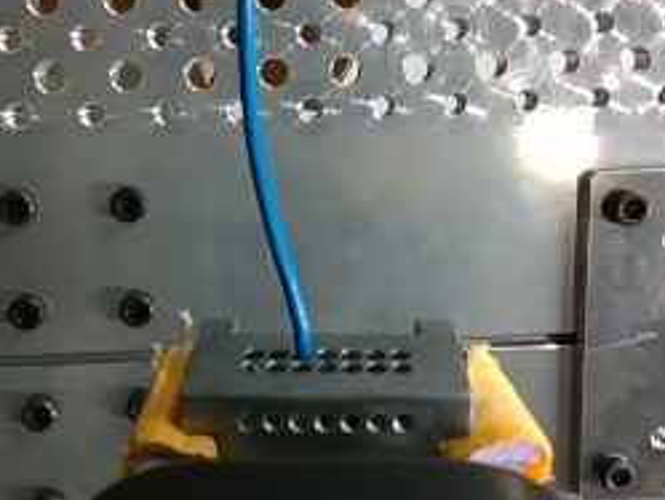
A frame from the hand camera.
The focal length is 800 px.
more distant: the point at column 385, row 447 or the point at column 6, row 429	the point at column 6, row 429
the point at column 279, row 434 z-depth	11.3 cm
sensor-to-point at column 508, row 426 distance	11.5 cm
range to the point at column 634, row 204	23.0 cm
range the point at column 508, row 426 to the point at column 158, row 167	14.0 cm
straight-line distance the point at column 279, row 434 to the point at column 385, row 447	1.5 cm
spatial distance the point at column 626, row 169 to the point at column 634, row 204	1.1 cm
